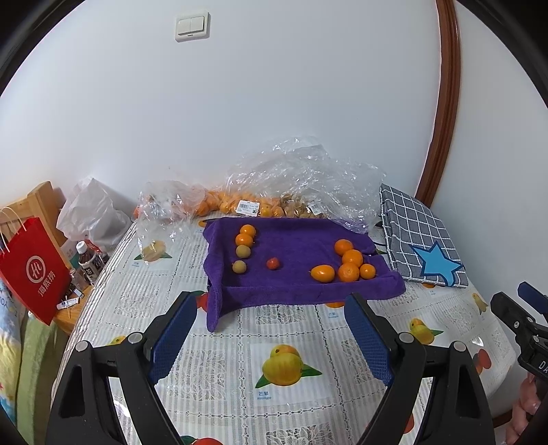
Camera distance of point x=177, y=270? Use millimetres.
370
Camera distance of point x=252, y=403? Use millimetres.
195
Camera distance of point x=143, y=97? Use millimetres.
413
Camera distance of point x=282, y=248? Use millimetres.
443
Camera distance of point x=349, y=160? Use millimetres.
592
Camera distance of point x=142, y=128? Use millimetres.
471
